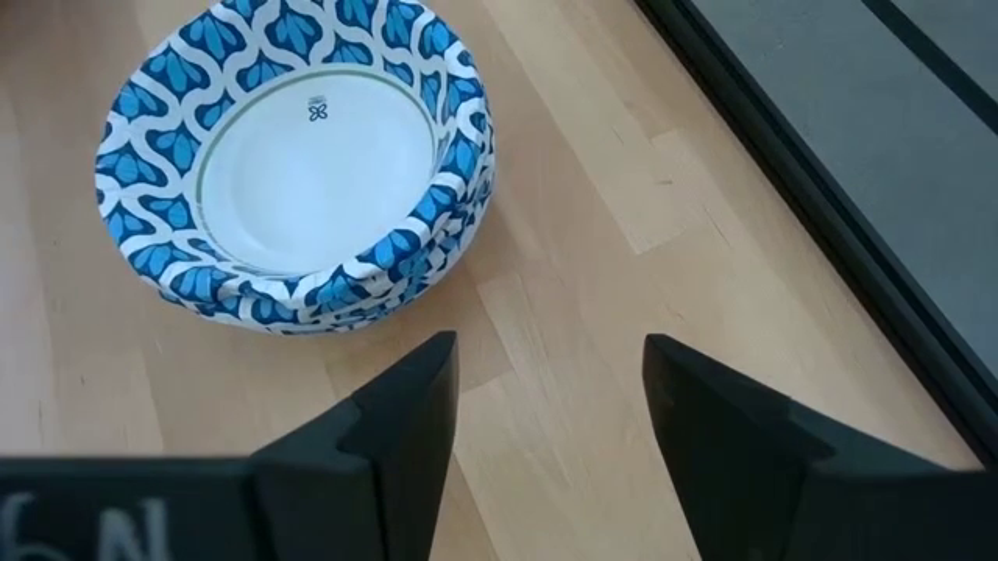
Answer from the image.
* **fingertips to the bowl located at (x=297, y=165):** 22.3 centimeters
